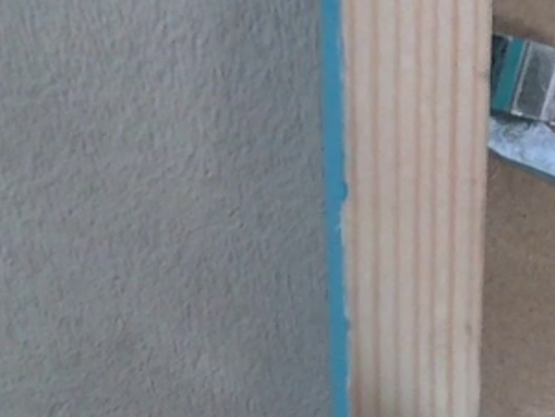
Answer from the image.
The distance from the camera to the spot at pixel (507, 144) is 8.0 cm.
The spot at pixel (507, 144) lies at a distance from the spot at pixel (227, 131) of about 3.3 cm.
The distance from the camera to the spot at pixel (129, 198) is 9.0 cm.
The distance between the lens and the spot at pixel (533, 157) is 8.0 cm.
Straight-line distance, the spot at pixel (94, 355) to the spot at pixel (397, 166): 4.8 cm.
